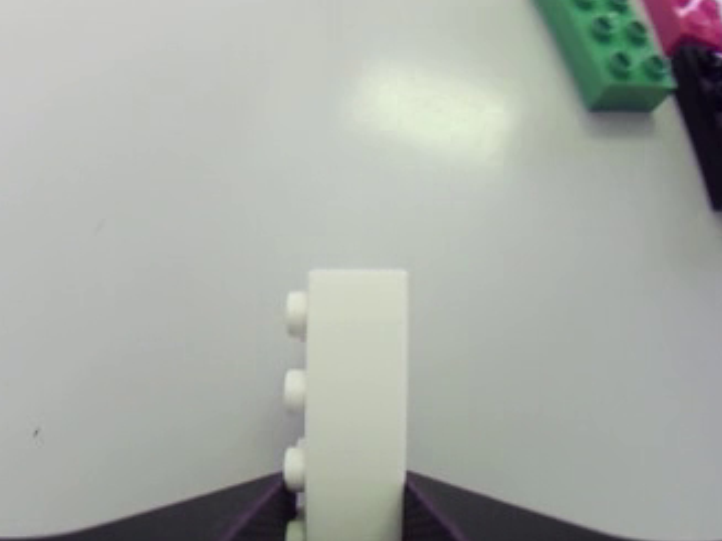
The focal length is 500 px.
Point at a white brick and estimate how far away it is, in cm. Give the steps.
Location: (361, 420)
Endpoints: (303, 430), (407, 430)
Span in the image = 407 − 303 = 104 px
Actual span ≈ 2.3 cm
Depth = focal length × actual span ÷ span in the image = 500 × 2.3 ÷ 104 = 11.1 cm
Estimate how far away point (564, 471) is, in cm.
13.7
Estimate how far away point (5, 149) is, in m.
0.152
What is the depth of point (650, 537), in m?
0.133
